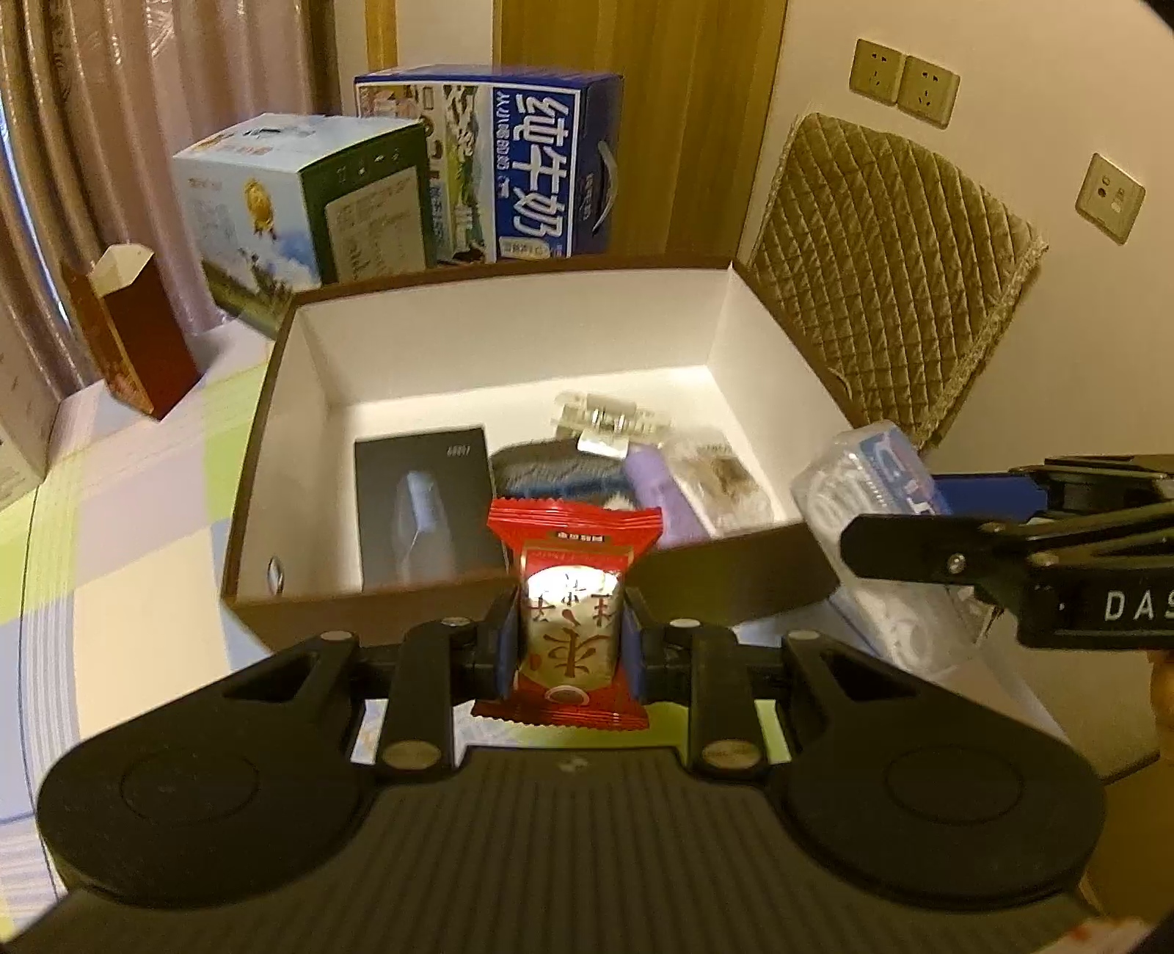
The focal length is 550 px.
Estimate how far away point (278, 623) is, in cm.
20.5
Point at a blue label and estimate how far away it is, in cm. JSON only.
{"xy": [532, 120], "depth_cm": 41.7}
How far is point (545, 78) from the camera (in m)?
0.387
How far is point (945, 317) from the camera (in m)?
0.592
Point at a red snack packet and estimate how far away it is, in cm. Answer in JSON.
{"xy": [572, 551], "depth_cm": 14.2}
